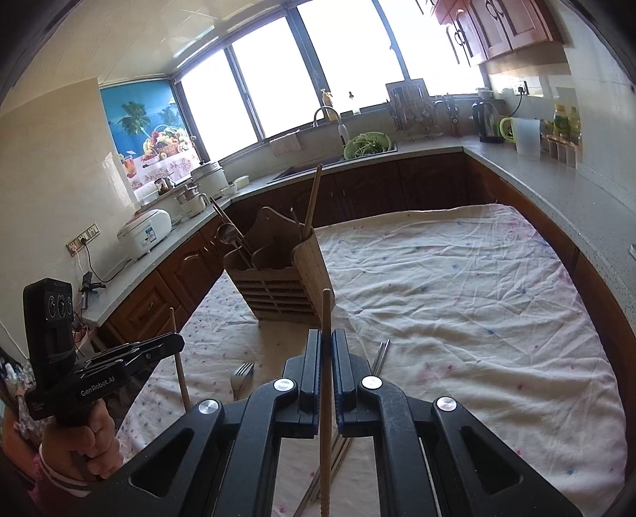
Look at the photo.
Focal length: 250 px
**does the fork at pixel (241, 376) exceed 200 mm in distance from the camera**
Yes.

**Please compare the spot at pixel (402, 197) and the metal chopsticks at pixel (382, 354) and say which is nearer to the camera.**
The metal chopsticks at pixel (382, 354).

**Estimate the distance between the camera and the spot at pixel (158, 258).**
983 mm.

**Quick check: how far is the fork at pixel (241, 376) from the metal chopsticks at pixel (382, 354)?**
207 mm.

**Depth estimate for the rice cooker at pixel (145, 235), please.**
1100 mm.

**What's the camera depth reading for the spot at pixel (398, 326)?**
332 mm.

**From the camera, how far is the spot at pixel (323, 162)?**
1519 mm.

